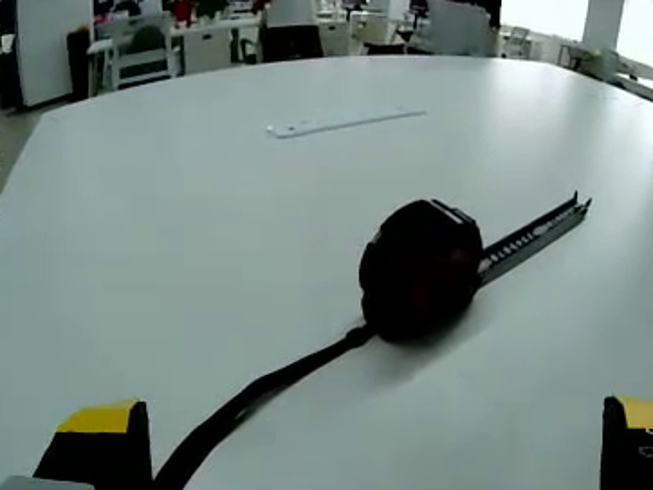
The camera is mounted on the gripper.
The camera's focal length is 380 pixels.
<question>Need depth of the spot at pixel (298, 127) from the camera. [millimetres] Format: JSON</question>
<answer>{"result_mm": 580}</answer>
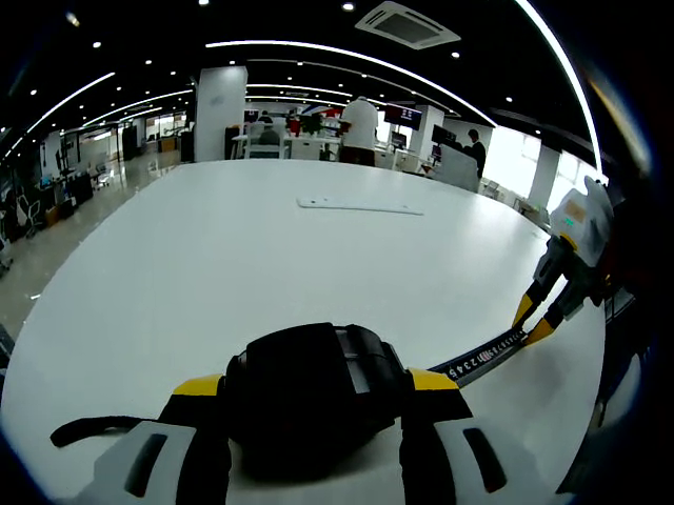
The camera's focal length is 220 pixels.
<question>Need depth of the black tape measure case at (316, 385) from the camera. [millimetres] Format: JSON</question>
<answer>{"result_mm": 70}</answer>
